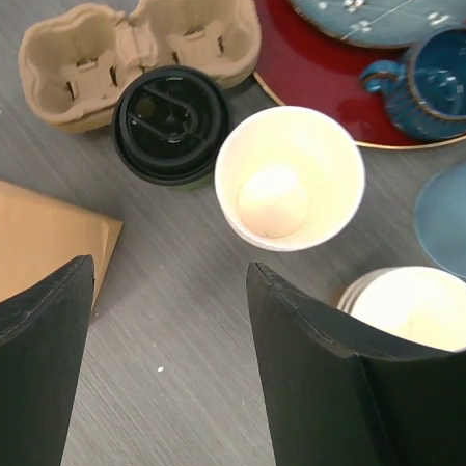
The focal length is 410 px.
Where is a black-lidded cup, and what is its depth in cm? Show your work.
Pixel: (170, 120)
Edges: (148, 180), (192, 68)
Span in pixels = √((192 - 148)² + (180 - 68)²) = 120 px
True span ≈ 8.8 cm
Distance = focal length · true span / span in pixels = 410 · 8.8 / 120 = 30.1 cm
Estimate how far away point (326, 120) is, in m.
0.25
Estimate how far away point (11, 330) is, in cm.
8.2
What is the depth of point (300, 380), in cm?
8.6
